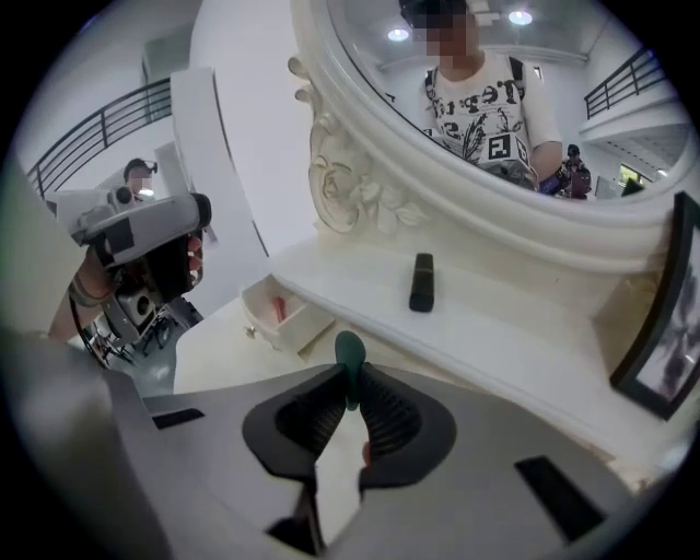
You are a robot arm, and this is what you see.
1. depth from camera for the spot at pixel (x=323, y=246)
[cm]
30.1
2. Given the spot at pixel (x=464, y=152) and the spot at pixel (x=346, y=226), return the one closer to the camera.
spot at pixel (x=464, y=152)
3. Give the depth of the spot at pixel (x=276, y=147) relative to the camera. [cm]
38.3
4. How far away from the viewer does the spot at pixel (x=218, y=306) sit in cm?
93.2
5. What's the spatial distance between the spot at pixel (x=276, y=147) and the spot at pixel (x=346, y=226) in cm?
38.5
